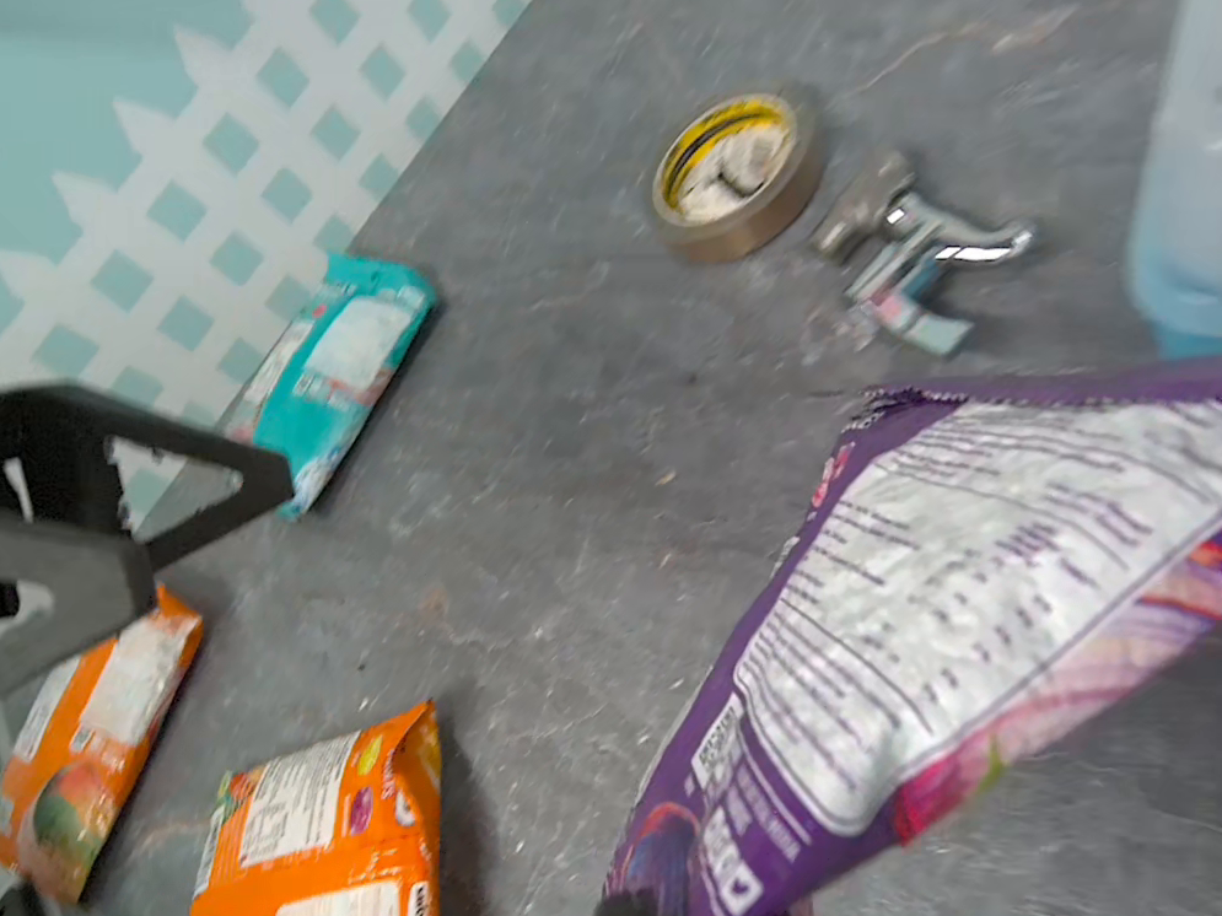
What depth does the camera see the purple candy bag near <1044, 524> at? 9.2 cm from the camera.
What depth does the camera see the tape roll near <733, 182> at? 44.1 cm from the camera.
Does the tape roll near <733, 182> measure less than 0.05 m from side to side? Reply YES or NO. NO.
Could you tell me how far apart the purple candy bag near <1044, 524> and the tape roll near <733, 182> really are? 38.2 cm
